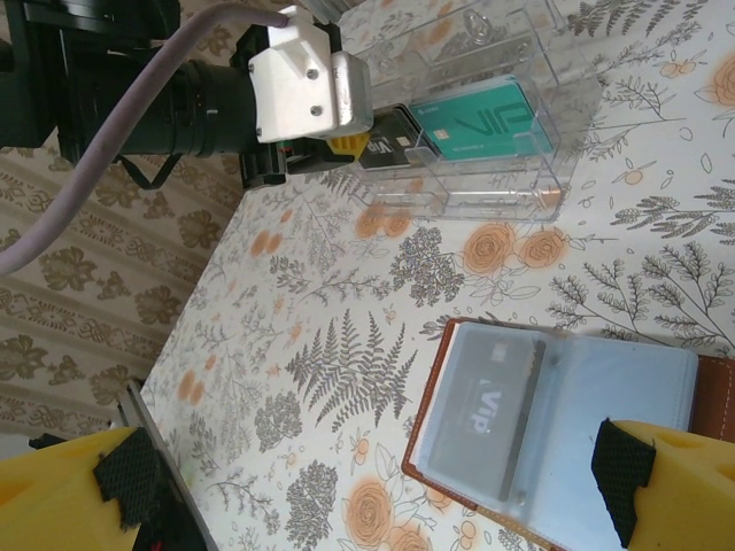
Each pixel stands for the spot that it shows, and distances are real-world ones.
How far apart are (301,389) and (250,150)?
0.21 meters

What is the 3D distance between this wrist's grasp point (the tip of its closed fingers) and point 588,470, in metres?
0.15

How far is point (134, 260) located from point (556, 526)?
682 millimetres

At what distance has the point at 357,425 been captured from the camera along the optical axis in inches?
12.93

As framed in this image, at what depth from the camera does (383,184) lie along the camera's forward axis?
44.2cm

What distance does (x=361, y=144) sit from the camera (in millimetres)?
349

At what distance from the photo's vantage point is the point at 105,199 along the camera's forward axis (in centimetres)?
65.5

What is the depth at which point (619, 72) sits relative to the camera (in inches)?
11.76

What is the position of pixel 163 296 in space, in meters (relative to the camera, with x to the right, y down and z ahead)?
(-0.338, 0.035, 0.727)

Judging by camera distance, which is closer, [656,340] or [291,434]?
[656,340]

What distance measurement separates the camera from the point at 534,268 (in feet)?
0.92

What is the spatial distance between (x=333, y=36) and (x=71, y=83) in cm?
13.9

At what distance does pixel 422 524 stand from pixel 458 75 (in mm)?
381

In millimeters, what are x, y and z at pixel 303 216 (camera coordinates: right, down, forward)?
(-80, -70, 536)

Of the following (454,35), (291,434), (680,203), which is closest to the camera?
(680,203)

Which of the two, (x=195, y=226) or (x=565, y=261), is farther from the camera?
(x=195, y=226)

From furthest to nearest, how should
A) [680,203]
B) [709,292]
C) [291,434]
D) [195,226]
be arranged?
[195,226]
[291,434]
[680,203]
[709,292]

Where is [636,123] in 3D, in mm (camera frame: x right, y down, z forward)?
(164, -93, 273)

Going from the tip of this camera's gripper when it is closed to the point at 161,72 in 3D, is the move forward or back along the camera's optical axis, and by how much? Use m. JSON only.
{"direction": "forward", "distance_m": 0.052}

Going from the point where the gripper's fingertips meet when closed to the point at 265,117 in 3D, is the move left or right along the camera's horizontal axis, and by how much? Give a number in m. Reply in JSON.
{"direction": "left", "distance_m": 0.067}

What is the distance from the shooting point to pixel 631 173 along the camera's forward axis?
261mm

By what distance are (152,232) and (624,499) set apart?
73.9 centimetres

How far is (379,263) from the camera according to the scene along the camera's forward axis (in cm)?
39.3

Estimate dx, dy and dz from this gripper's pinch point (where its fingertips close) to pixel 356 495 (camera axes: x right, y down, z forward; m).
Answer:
(-0.011, 0.113, 0.208)

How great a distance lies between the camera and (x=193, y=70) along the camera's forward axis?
0.27 m

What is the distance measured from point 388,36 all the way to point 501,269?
0.43m
